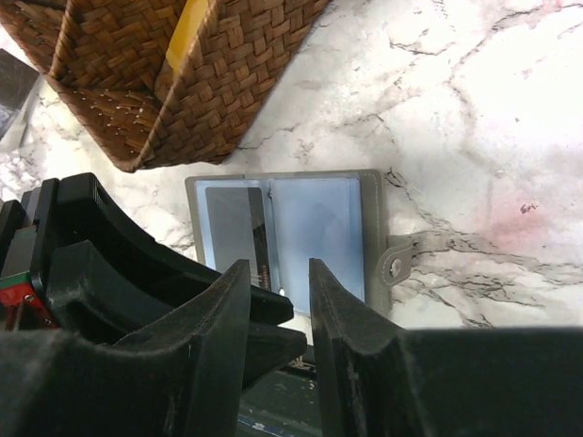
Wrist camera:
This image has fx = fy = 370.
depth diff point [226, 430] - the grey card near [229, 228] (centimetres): -18.9
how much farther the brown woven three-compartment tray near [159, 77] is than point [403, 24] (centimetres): 9.2
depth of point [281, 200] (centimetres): 25.2
